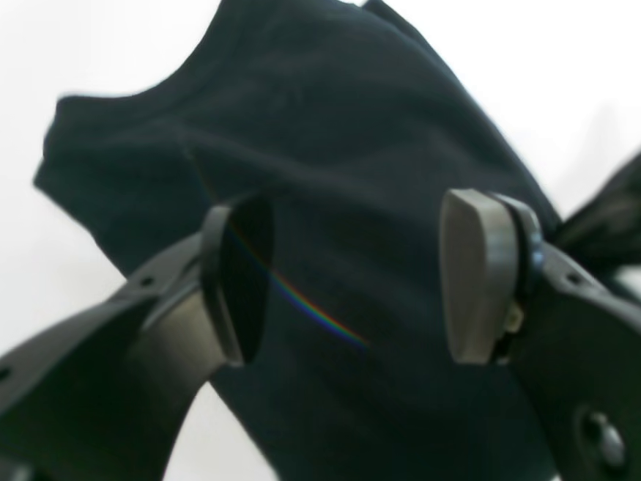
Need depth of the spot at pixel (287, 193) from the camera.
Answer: The camera is 236 millimeters from the spot at pixel (287, 193).
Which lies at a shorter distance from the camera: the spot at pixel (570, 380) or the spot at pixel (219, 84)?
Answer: The spot at pixel (570, 380) sits closer.
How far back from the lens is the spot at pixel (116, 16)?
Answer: Its depth is about 264 millimeters.
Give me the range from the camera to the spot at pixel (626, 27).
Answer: Its depth is about 218 millimeters.
